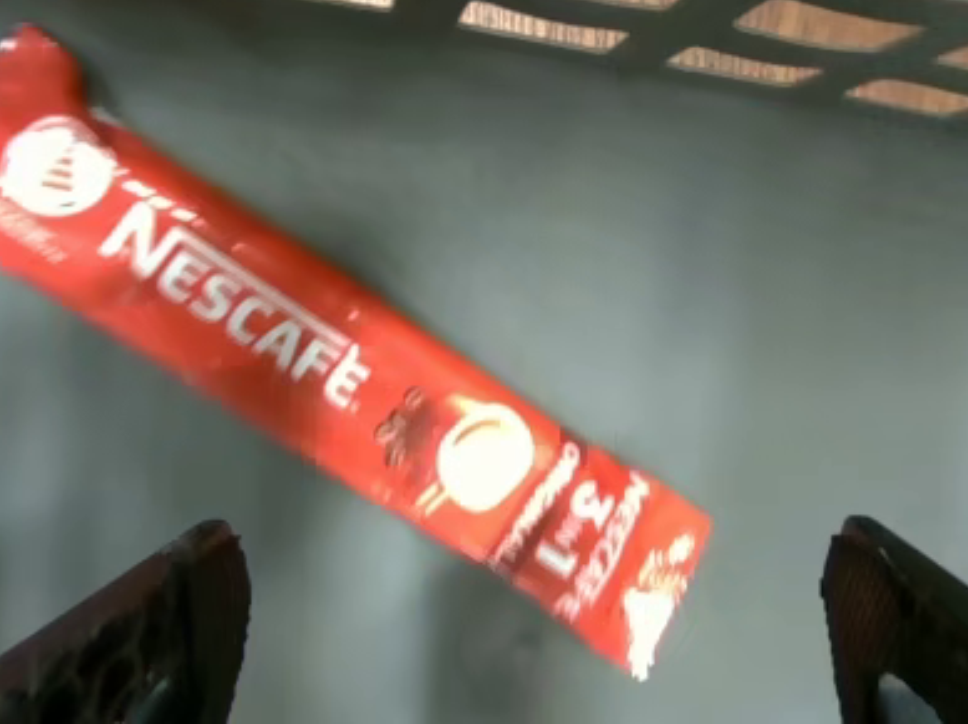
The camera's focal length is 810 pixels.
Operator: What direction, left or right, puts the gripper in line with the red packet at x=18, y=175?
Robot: Left, that's it.
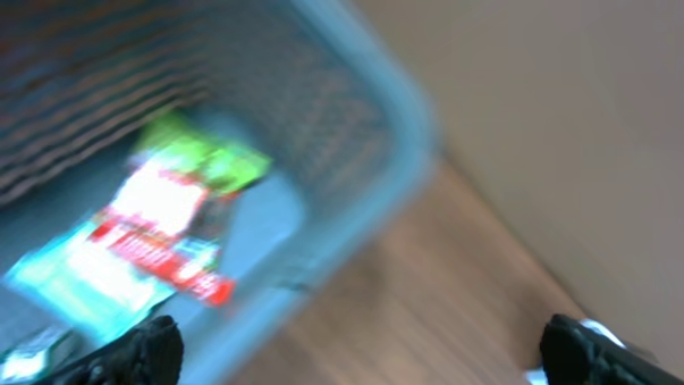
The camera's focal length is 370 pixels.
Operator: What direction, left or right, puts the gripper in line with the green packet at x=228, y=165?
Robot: Left, that's it.
